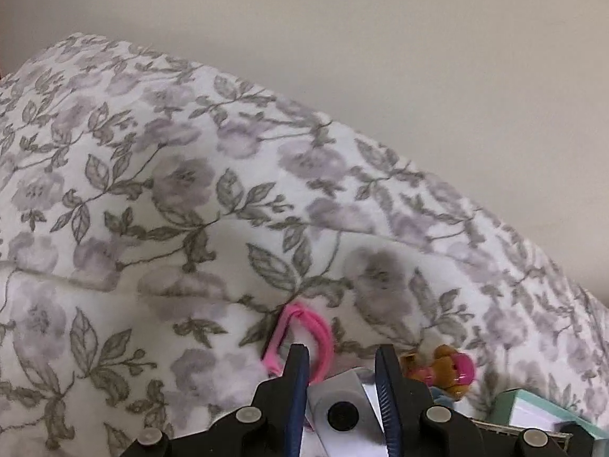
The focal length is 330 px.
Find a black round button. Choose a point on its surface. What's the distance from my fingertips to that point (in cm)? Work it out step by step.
Where the fingertips would meet: pixel (338, 355), depth ≈ 13.1 cm
Black round button: pixel (344, 417), depth ≈ 10.0 cm
Ahead = object depth - fingertip depth = 10.0 - 13.1 = -3.1 cm
Right of the fingertips ≈ 0.2 cm
Down from the fingertips ≈ 1.3 cm
Distance = sqrt(ahead^2 + right^2 + down^2) = sqrt((-3.1)^2 + 0.2^2 + 1.3^2) = 3.4 cm
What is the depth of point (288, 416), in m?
0.08
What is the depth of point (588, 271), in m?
0.42
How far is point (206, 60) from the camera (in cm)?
38.1
